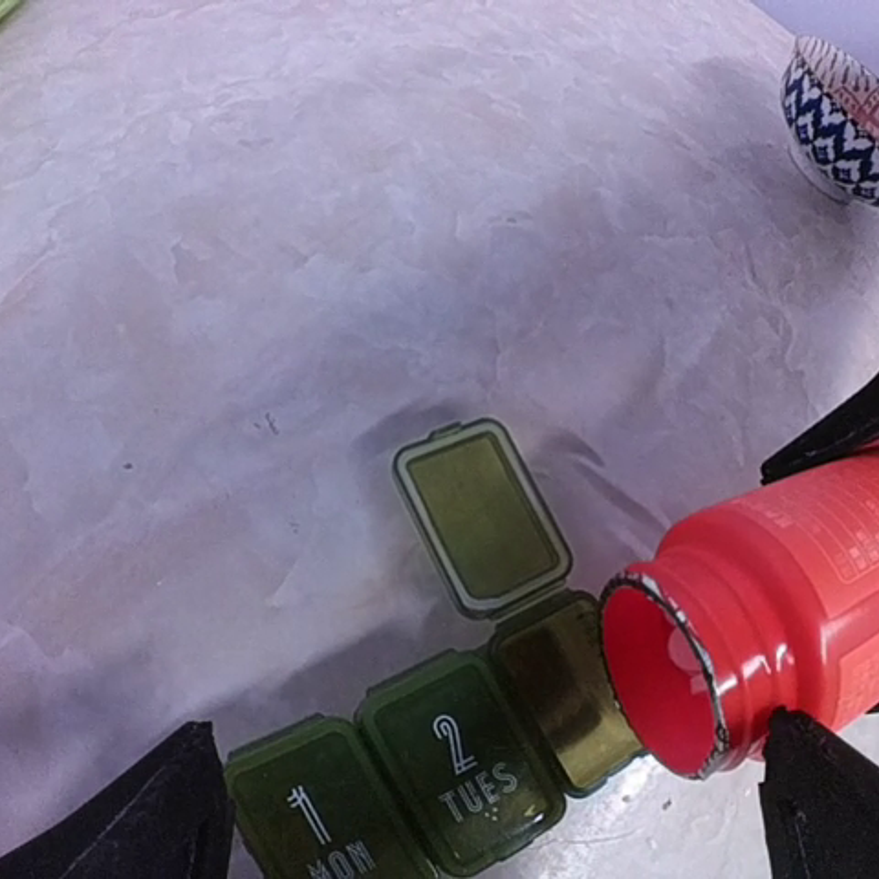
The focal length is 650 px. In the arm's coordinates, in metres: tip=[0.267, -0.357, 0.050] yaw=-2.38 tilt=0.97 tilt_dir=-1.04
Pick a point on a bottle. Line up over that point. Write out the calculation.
Bottle: at (806, 594)
Spot straight below the gripper: (459, 759)
Offset right in the image: about 0.043 m
Offset up in the image: about 0.022 m
Image right, in the arm's axes = (cos(yaw), sin(yaw)) = (cos(-2.38), sin(-2.38)) = (-0.724, -0.690)
Image up, in the arm's axes = (-sin(yaw), cos(yaw)) = (0.690, -0.724)
Move = offset right * image right + offset up * image up = 0.043 * (-0.724, -0.690) + 0.022 * (0.690, -0.724) = (-0.016, -0.046) m
Target = tip + move = (0.267, -0.357) + (-0.016, -0.046) = (0.251, -0.403) m
Distance to move = sqrt((-0.016)^2 + (-0.046)^2) = 0.049 m
Already lined up (within 0.02 m)? 0.049 >= 0.02, so no
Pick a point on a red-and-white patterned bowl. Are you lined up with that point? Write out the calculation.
Red-and-white patterned bowl: at (863, 145)
Spot straight below the gripper: (459, 759)
Offset right in the image: about 0.185 m
Offset up in the image: about 0.234 m
Image right, in the arm's axes = (cos(yaw), sin(yaw)) = (cos(-2.38), sin(-2.38)) = (-0.724, -0.690)
Image up, in the arm's axes = (-sin(yaw), cos(yaw)) = (0.690, -0.724)
Move = offset right * image right + offset up * image up = 0.185 * (-0.724, -0.690) + 0.234 * (0.690, -0.724) = (0.028, -0.297) m
Target = tip + move = (0.267, -0.357) + (0.028, -0.297) = (0.295, -0.654) m
Distance to move = sqrt(0.028^2 + (-0.297)^2) = 0.298 m
Lined up (within 0.02 m)? 0.298 >= 0.02, so no
